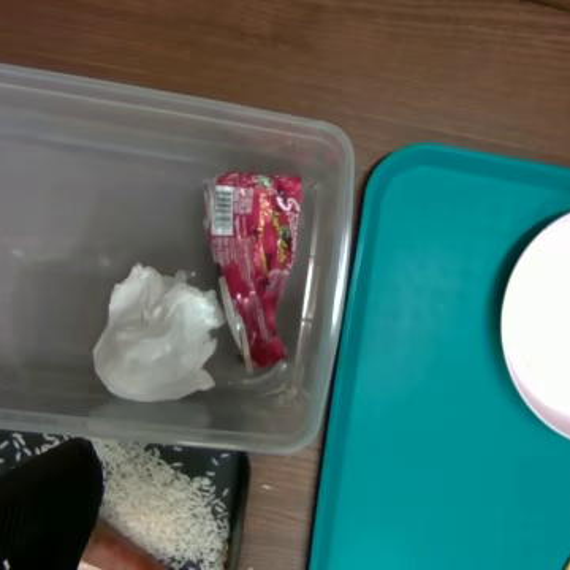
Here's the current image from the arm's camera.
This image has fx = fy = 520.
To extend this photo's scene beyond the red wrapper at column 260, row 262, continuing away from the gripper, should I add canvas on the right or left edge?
left
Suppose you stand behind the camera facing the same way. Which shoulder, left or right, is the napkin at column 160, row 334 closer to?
left
